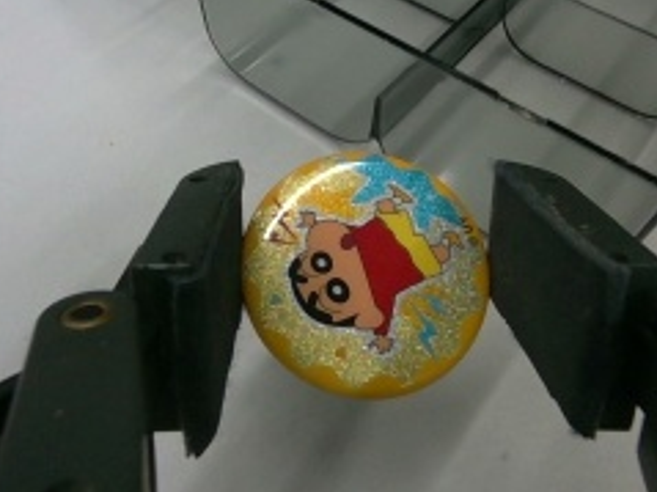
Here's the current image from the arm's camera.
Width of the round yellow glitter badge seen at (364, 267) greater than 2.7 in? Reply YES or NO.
NO

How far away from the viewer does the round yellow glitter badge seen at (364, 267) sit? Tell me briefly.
From the lens, the round yellow glitter badge seen at (364, 267) is about 3.5 in away.

